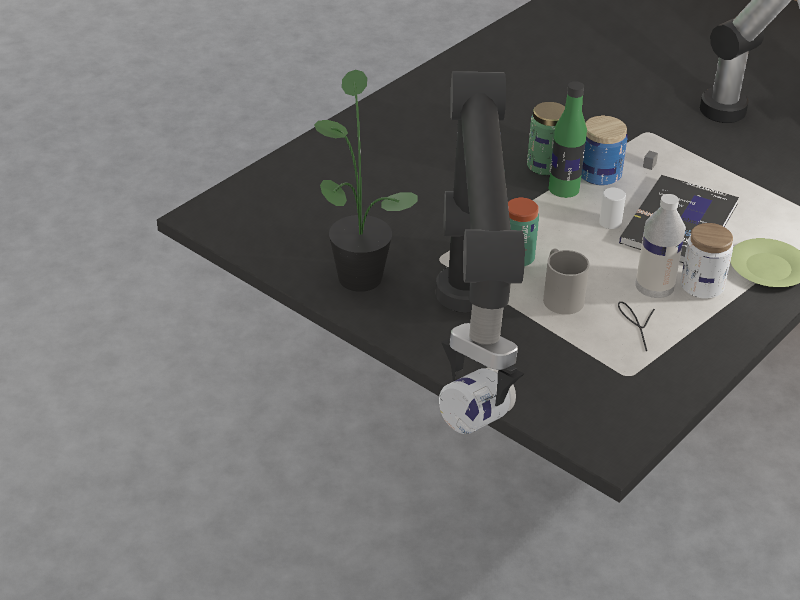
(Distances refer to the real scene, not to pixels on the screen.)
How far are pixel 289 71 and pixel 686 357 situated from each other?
8.491 ft

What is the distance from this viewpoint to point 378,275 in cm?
252.1

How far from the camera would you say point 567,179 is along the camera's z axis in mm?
2740

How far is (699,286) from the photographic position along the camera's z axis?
8.260ft

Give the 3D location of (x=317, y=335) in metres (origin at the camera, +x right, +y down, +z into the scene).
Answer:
(-0.212, 0.091, 3.694)

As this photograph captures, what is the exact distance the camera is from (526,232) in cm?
254.0

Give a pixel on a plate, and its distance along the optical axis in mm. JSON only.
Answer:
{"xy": [767, 262], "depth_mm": 2617}

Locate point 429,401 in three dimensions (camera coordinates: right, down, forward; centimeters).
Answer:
(7.2, 24.8, 351.3)

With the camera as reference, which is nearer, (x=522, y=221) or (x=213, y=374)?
(x=522, y=221)

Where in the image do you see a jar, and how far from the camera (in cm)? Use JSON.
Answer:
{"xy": [473, 401], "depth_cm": 210.3}

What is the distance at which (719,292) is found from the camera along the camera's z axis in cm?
253.3

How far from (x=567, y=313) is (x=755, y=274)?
1.210 ft

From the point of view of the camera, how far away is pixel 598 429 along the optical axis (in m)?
2.278

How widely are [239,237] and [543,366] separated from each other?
2.077 feet

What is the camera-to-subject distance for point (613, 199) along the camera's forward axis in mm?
2650

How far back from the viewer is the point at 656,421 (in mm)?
2295

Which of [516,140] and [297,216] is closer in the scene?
[297,216]

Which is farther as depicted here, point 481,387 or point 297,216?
point 297,216

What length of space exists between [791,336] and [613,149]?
122.4 cm
